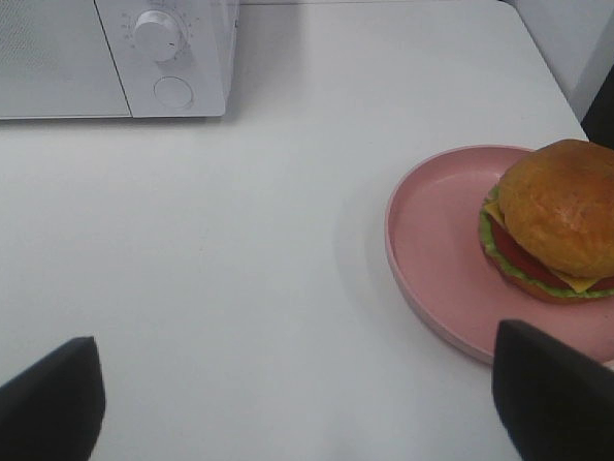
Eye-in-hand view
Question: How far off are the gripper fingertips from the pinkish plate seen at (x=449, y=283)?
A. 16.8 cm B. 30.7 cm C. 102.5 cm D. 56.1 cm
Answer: B.

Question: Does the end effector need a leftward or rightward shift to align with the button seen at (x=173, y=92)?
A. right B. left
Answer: B.

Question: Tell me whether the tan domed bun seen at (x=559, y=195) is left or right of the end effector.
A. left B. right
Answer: B.

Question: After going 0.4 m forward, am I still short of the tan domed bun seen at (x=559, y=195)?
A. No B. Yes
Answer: A.

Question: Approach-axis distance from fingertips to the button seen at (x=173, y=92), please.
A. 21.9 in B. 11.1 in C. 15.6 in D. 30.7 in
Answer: C.

